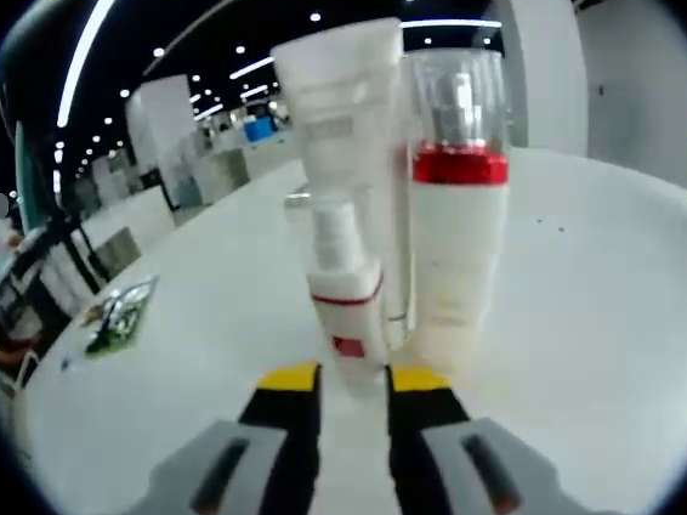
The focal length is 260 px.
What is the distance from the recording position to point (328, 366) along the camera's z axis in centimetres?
16.0

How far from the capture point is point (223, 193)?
10.854 ft

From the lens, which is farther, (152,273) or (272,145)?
(272,145)

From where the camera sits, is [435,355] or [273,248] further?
[273,248]

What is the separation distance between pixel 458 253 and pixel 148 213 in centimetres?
204.5

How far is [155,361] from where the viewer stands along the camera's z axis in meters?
0.18

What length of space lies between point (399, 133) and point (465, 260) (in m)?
0.06

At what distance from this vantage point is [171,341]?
0.648ft

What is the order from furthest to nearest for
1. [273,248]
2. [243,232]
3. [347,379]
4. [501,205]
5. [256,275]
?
[243,232]
[273,248]
[256,275]
[347,379]
[501,205]

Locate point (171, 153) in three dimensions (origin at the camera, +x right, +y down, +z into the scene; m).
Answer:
(-2.941, -1.731, 3.331)

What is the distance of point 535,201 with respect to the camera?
0.991 ft

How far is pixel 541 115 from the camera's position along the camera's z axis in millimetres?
1480

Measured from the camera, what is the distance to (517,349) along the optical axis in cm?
13.4

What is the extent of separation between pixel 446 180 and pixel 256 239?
30.9cm

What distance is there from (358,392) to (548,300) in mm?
167

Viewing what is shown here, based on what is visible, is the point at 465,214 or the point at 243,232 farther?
the point at 243,232

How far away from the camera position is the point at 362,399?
0.14 metres

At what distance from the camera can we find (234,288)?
0.839 ft

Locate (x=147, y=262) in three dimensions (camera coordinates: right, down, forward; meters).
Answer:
(-0.366, 0.012, 0.371)

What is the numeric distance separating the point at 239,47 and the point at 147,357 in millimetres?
5300

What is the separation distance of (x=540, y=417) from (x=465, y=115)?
0.16m

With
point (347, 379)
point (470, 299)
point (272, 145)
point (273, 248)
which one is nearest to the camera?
point (470, 299)

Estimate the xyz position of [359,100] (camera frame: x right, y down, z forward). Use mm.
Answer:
(6, -60, 84)
